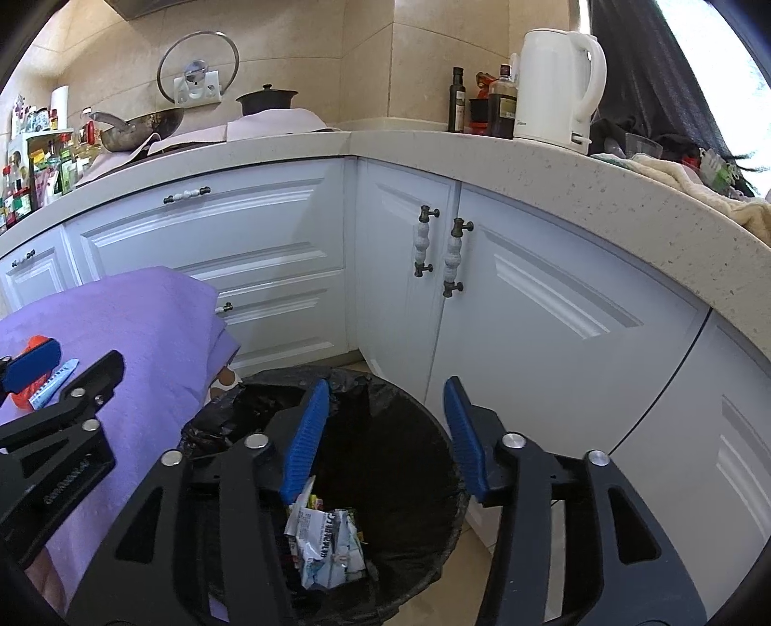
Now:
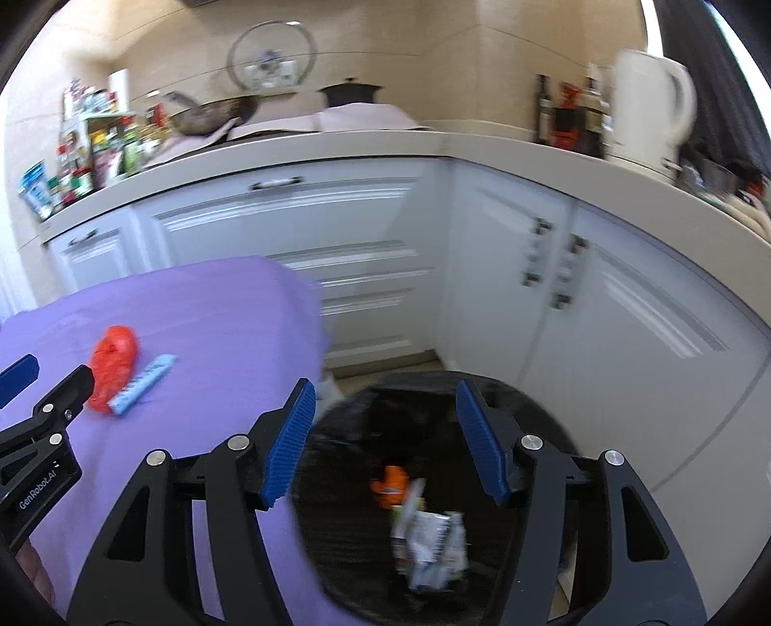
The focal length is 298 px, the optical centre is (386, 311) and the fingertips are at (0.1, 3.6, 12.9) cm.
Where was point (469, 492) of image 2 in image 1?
[359, 489]
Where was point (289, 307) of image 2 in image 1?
[172, 311]
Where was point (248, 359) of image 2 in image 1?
[128, 358]
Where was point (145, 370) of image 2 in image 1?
[56, 372]
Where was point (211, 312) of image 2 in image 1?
[110, 320]
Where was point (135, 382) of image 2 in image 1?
[48, 383]
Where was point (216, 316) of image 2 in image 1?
[113, 323]
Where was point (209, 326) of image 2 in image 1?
[107, 332]
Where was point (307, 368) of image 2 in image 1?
[192, 367]
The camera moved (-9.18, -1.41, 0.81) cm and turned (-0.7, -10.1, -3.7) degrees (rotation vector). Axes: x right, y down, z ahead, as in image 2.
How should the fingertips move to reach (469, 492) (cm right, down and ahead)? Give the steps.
Same point in image 1: (359, 489)
Lens distortion: too large to triangulate
Estimated depth ≈ 29.9 cm
Right of the camera ≈ 10.0 cm
Down from the camera ≈ 21.8 cm
From the fingertips = (right, down, depth) - fingertips = (10.0, 21.8, 29.9) - (0.1, 3.6, 12.9) = (9.9, 18.2, 17.0) cm
Would the fingertips close on that exact spot? no
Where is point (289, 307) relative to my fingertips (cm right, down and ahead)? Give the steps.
Same point in image 1: (172, 311)
Lens distortion: too large to triangulate
Estimated depth ≈ 32.9 cm
Right of the camera ≈ -11.1 cm
Down from the camera ≈ -0.4 cm
From the fingertips = (right, down, depth) - fingertips = (-11.1, -0.4, 32.9) - (0.1, 3.6, 12.9) = (-11.2, -4.0, 20.0) cm
Would the fingertips close on that exact spot? no
